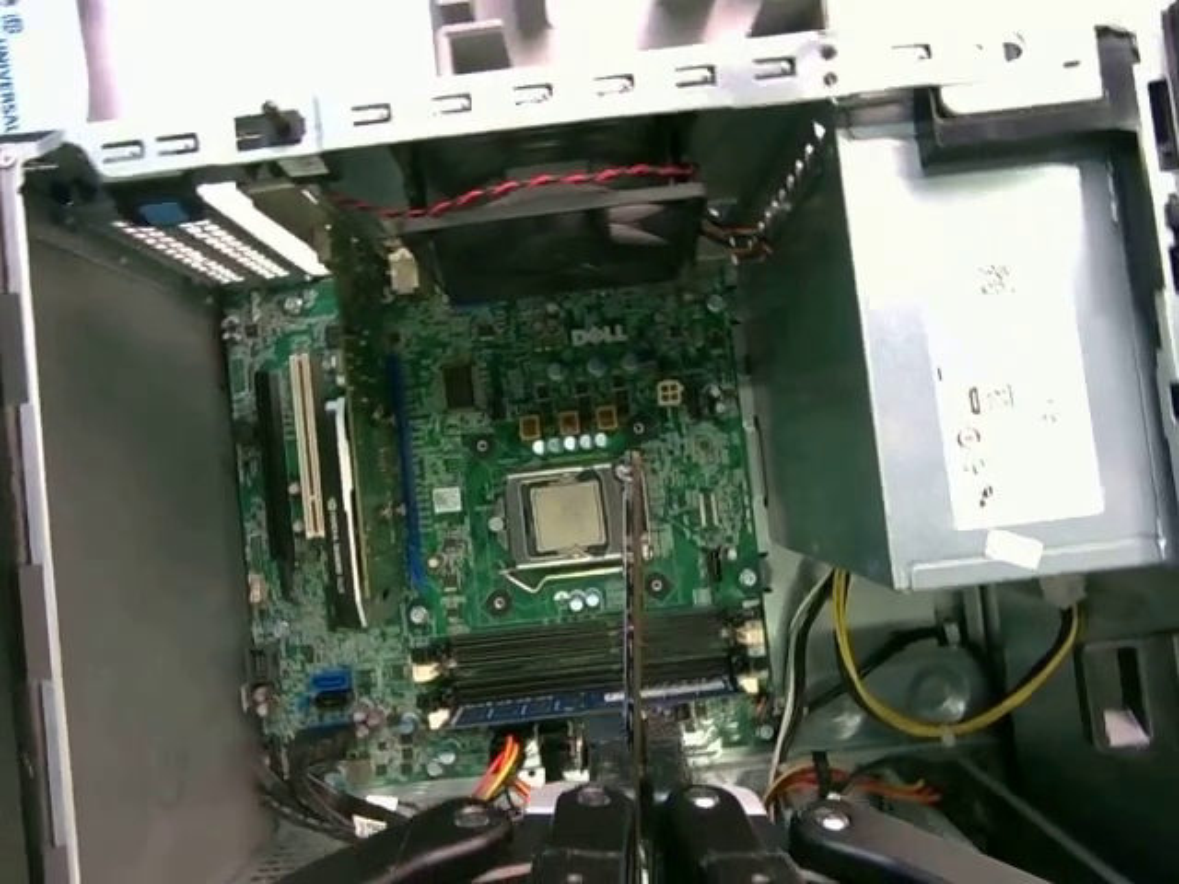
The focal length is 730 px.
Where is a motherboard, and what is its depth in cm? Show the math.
Position in the image: (431, 446)
Edges: (244, 522), (748, 489)
Span in pixels = sqrt((748 - 244)**2 + (522 - 489)**2) = 505 px
Physical span ~ 24.0 cm
Distance = focal length * physical span / span in pixels = 730 * 24.0 / 505 = 34.7 cm
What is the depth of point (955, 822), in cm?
28.5
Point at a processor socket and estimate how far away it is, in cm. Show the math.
Position in the image: (562, 511)
Edges: (560, 468), (570, 563)
Span in pixels = sqrt((570 - 560)**2 + (563 - 468)**2) = 96 px
Physical span ~ 4.5 cm
Distance = focal length * physical span / span in pixels = 730 * 4.5 / 96 = 34.2 cm
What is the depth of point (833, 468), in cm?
24.8
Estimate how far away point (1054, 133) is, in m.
0.199
